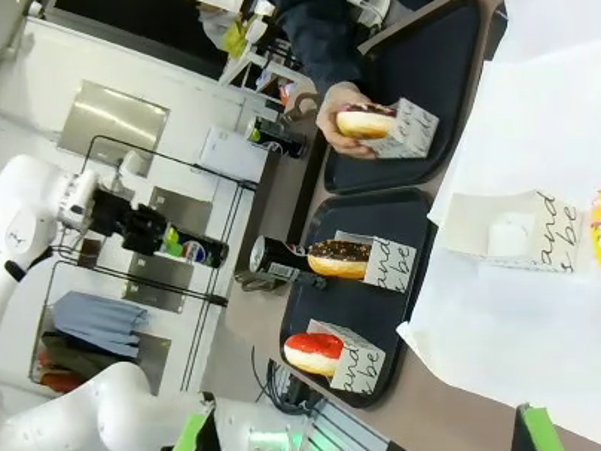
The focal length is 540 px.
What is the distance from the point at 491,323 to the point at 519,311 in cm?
3.0

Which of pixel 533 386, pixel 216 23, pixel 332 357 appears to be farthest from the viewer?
pixel 216 23

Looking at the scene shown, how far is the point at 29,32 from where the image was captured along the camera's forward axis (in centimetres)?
403.4

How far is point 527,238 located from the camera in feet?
1.267

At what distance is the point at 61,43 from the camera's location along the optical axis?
413.4cm

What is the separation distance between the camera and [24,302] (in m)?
4.010

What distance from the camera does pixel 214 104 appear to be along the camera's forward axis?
15.043ft

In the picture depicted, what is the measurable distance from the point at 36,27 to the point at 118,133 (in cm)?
123.0

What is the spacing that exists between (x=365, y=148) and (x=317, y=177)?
0.286 m

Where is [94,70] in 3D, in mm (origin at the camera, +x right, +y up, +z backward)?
(-1759, 1325, -4240)

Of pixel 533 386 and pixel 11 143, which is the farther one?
pixel 11 143

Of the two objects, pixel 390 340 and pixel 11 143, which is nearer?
pixel 390 340

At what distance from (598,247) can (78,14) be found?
4827 mm

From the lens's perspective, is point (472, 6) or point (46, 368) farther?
point (46, 368)

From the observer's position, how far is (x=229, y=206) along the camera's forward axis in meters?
4.652

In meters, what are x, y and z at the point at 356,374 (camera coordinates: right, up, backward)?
(0.059, -0.160, -0.564)

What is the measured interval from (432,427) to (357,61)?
1.841 ft

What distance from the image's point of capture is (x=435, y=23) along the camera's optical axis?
2.348ft

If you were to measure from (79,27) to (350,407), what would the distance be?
4529 millimetres

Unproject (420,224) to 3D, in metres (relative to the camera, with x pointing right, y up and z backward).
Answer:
(0.136, 0.003, -0.602)

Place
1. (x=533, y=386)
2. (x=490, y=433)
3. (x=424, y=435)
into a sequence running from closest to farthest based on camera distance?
(x=533, y=386)
(x=490, y=433)
(x=424, y=435)

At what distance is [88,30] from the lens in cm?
422.1

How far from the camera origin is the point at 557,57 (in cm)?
43.2
